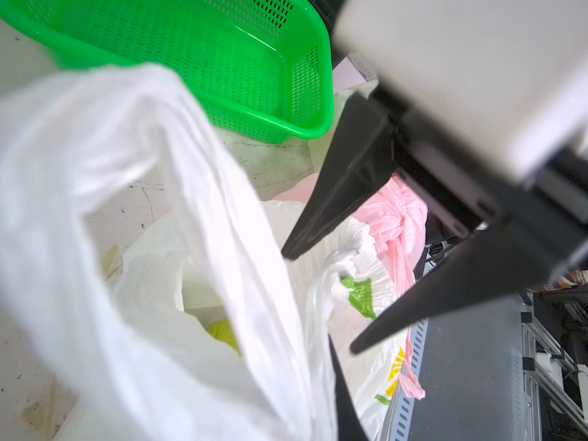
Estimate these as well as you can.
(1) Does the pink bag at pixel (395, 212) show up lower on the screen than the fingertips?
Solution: No.
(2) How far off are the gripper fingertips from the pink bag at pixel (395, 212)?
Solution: The pink bag sits 19.9 centimeters from the gripper's fingertips.
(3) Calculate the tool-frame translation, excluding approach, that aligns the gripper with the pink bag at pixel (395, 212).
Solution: In gripper coordinates, pointing the fingers straight at the pink bag at pixel (395, 212) calls for a shift of 8.3 centimeters right and 4.5 centimeters down.
